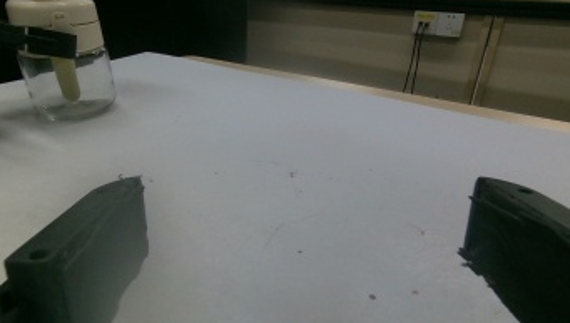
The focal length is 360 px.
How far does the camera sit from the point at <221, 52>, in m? 1.328
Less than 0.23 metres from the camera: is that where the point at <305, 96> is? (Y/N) N
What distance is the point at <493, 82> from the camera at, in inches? 53.3
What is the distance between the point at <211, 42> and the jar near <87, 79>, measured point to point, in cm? 96.1
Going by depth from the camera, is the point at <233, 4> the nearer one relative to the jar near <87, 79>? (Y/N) N
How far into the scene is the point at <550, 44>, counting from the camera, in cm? 122.5
